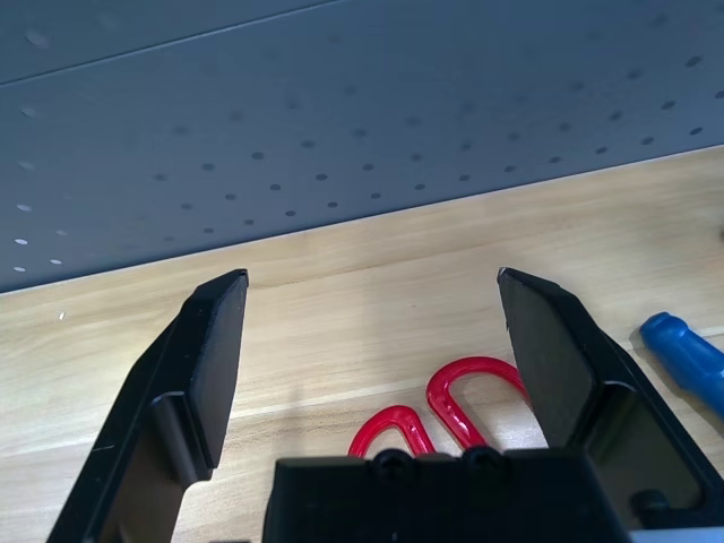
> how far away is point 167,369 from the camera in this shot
8.3 cm
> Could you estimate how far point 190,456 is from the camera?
8.6 cm
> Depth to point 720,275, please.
19.3 cm
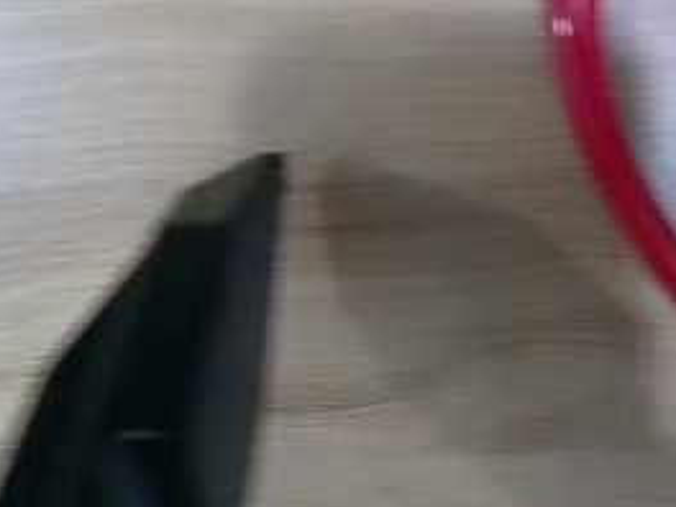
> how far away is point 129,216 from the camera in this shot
15.2 cm
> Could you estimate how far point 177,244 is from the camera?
9.9 cm
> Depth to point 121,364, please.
8.3 cm
